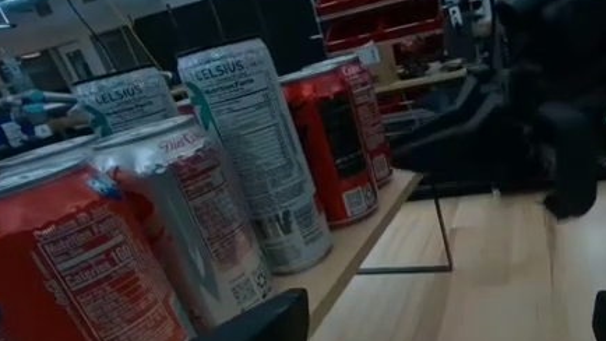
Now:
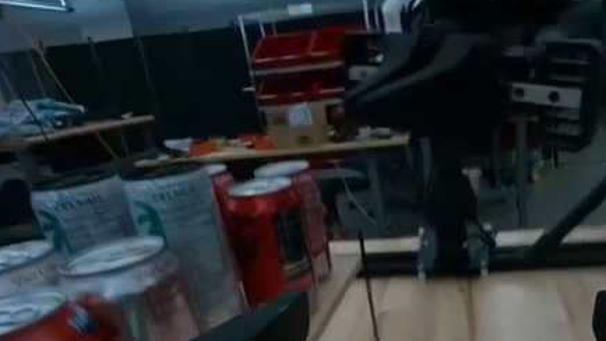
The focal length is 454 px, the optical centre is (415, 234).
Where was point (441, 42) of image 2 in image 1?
moved
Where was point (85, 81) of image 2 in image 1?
[170, 48]
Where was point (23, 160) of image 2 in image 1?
hidden
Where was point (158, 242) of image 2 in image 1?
[188, 117]
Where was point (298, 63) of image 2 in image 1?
[362, 2]
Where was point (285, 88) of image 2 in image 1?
[352, 31]
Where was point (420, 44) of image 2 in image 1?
moved
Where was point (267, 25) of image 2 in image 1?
out of view
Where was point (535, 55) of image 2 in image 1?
moved
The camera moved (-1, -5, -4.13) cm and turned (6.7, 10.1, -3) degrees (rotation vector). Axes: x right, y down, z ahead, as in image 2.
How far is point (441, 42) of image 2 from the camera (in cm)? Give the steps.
In image 1: it moved, so can't triangulate
Depth ≈ 27.9 cm
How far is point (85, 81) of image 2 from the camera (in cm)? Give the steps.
In image 1: (170, 48)
Lens distortion: small
With the camera's turn undone = (170, 48) rotated by (-6.7, -10.1, 3) degrees = (79, 74)
Parallax in y = 74 - 81 = -7 px, too small to triangulate
Depth ≈ 422.1 cm
